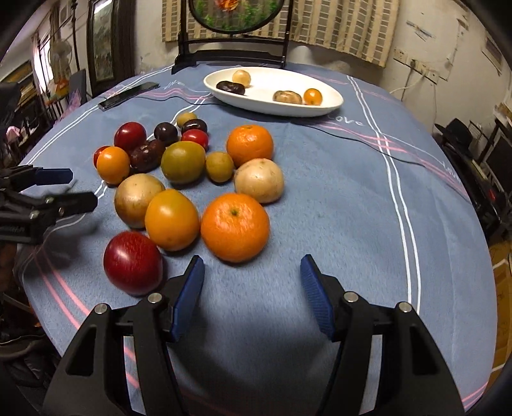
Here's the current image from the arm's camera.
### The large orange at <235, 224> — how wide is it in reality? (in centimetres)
about 4.3 centimeters

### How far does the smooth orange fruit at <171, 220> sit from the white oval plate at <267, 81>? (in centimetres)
about 39.3 centimeters

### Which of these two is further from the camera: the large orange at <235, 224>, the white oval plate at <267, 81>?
the white oval plate

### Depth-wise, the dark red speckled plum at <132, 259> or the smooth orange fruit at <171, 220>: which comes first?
the dark red speckled plum

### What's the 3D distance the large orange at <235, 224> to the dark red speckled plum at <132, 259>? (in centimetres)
about 6.3 centimeters

